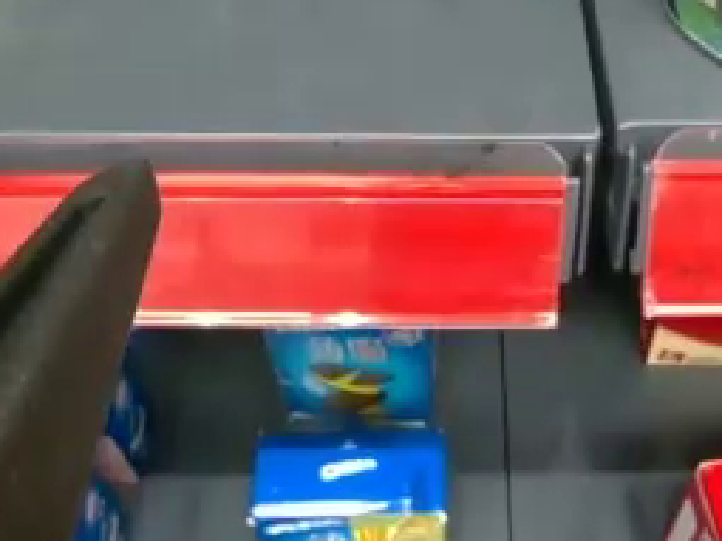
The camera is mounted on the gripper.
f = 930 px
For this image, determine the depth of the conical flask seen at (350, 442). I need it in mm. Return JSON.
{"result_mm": null}
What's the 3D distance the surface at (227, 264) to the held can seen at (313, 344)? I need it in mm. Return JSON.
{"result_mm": null}
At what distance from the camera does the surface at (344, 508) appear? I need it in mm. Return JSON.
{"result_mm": 489}
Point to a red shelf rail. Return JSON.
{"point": [261, 250]}
